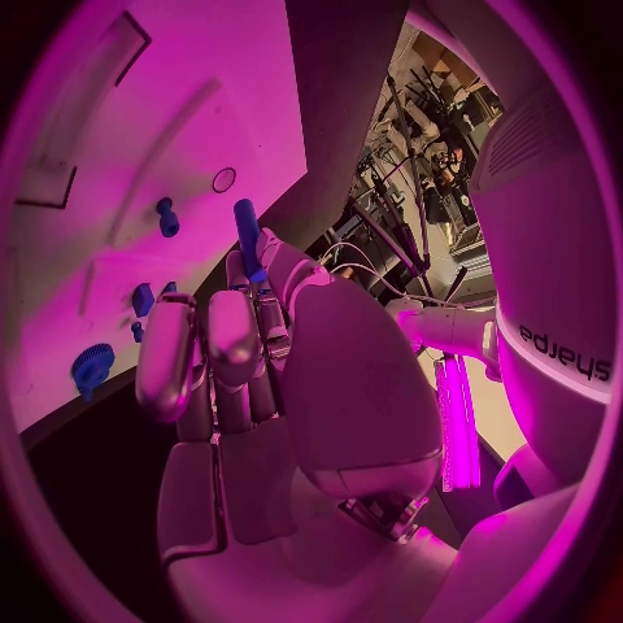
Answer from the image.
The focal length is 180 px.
**Question:** depth from camera for the spot at pixel [188, 217]
Answer in centimetres. Tell me briefly.
**Answer:** Roughly 12.2 cm from the viewpoint.

**Question:** Which is closer to the camera if you compare the spot at pixel [305, 242] and the spot at pixel [401, 179]? Tell me briefly.
**Answer:** The spot at pixel [305, 242], it seems.

**Question:** Which one is deeper in the image, the spot at pixel [323, 174] or the spot at pixel [266, 195]? Tell me briefly.
**Answer:** Probably the spot at pixel [323, 174].

**Question:** Which is further into the scene, the spot at pixel [277, 175] or the spot at pixel [253, 143]? Tell me briefly.
**Answer:** Looks like the spot at pixel [277, 175].

**Question:** How much distance lies between the spot at pixel [305, 242] and the spot at pixel [266, 195], point to point, in centimetres? Answer in a sentence.
**Answer:** That's roughly 34.5 cm.

**Question:** What is the direct line distance between the spot at pixel [401, 179] and the spot at pixel [188, 217], in centimetres? Tell me briefly.
**Answer:** About 321.8 cm.

